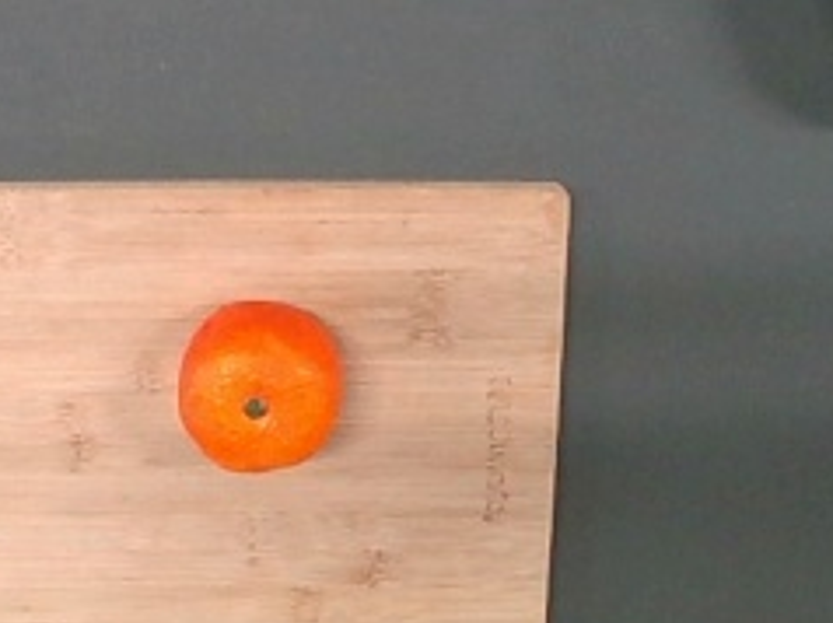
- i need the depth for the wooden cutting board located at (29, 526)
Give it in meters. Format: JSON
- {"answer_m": 0.614}
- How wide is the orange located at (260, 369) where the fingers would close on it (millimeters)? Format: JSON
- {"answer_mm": 65}
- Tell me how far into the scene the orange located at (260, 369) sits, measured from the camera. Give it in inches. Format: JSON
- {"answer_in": 21.0}
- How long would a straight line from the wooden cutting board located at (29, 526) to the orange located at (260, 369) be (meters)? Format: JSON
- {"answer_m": 0.153}
